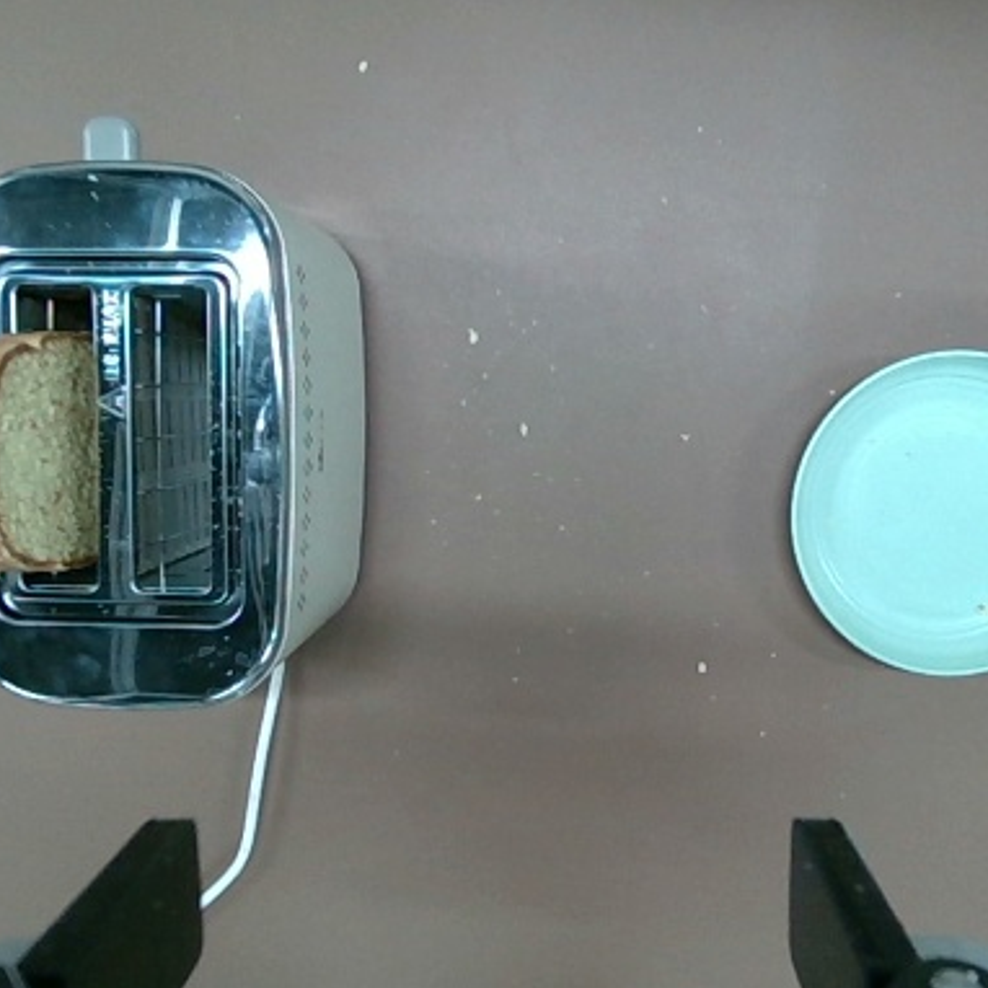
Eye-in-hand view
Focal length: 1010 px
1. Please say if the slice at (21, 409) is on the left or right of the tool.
left
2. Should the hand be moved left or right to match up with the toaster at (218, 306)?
left
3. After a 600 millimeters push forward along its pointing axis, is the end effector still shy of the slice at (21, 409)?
nope
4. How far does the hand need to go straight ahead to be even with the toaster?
285 millimeters
